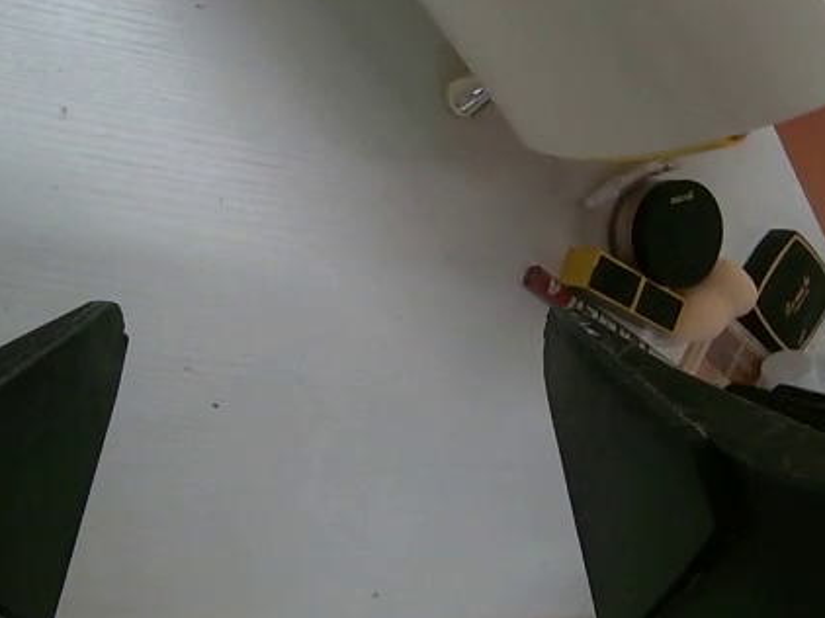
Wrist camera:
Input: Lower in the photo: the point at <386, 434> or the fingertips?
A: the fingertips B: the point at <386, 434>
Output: B
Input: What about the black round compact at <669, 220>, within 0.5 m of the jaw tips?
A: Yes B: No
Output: A
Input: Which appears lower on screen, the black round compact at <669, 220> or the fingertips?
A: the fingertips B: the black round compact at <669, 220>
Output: A
